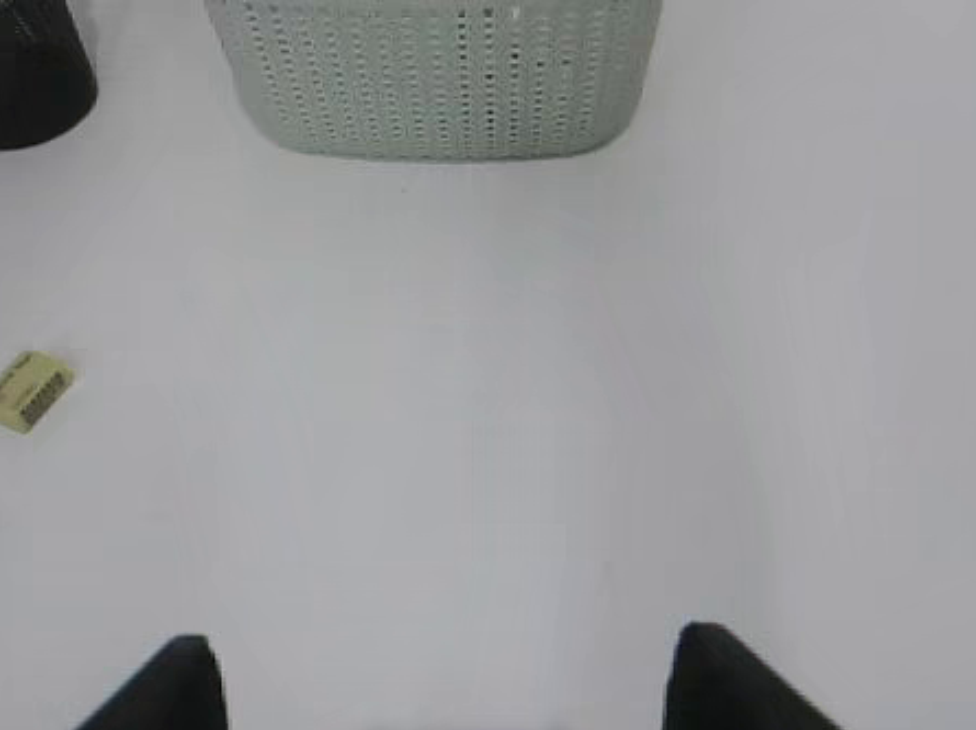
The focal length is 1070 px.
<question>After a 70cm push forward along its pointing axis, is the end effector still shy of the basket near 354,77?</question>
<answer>No.</answer>
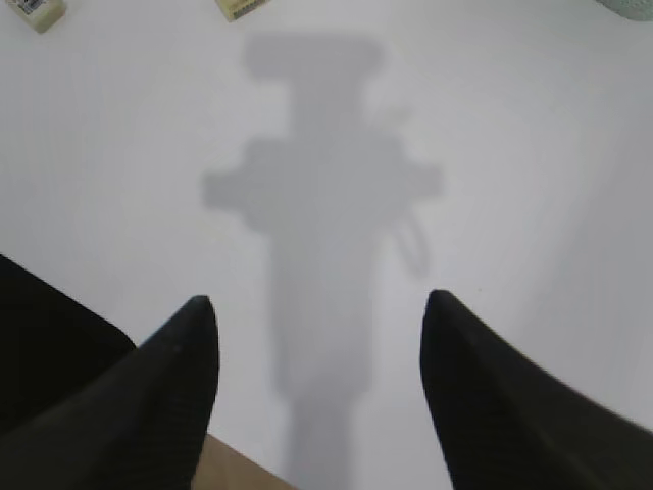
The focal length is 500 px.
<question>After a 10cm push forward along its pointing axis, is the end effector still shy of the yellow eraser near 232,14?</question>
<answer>Yes.</answer>
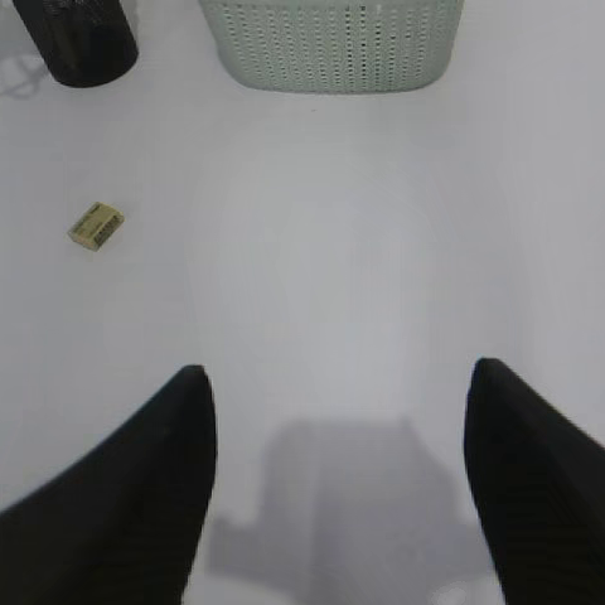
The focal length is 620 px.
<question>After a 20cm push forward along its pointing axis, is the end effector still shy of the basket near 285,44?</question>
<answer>Yes.</answer>
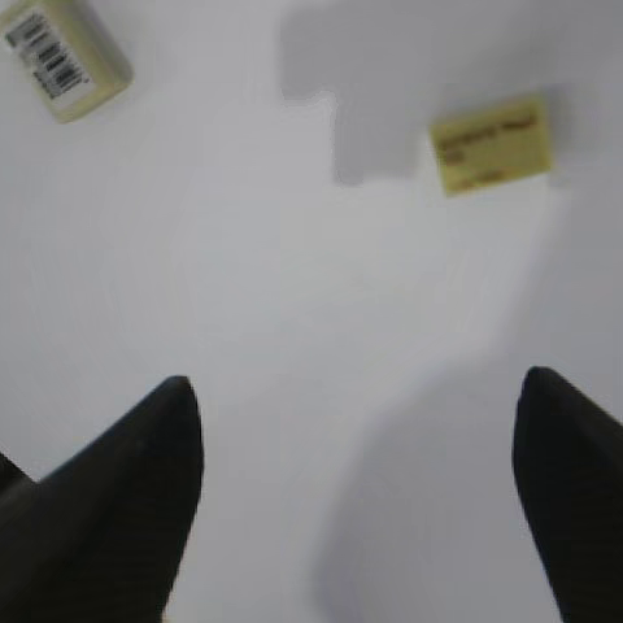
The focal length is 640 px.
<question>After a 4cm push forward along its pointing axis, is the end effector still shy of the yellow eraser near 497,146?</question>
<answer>Yes.</answer>
